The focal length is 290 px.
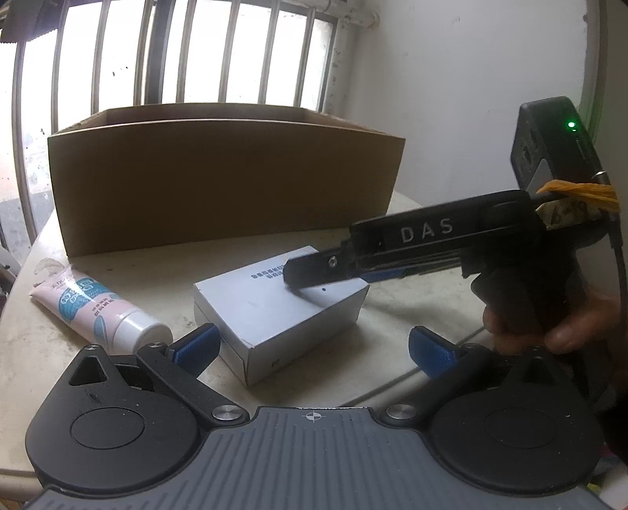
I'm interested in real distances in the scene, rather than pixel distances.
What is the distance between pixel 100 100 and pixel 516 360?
937 millimetres

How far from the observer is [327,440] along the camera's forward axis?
0.181 ft

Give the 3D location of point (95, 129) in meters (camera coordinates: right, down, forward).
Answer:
(-0.175, -0.107, 0.166)

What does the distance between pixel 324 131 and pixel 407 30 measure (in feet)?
2.289

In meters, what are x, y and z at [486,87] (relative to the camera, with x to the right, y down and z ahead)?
(0.408, -0.427, 0.529)

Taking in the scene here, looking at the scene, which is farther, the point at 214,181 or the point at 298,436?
the point at 214,181

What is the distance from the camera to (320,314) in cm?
16.1

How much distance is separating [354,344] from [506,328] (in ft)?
0.325

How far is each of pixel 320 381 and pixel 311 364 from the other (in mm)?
14

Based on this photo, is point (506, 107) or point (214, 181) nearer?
point (214, 181)

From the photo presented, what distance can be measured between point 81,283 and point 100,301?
0.030m

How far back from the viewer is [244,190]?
0.269 m

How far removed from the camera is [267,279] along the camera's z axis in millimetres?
170

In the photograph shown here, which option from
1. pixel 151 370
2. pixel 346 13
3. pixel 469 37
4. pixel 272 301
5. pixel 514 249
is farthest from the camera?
pixel 346 13

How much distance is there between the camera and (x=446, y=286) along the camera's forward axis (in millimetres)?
270

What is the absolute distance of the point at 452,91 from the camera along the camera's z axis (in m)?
0.607

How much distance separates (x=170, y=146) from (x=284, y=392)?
20.5 centimetres

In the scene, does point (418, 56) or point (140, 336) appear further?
point (418, 56)

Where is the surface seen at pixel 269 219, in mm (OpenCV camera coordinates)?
(-50, -48, 305)

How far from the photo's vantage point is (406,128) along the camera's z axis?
29.90 inches

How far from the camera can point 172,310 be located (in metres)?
0.194

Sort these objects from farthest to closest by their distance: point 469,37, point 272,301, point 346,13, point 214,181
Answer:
point 346,13
point 469,37
point 214,181
point 272,301

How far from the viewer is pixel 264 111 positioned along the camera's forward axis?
49.2 cm
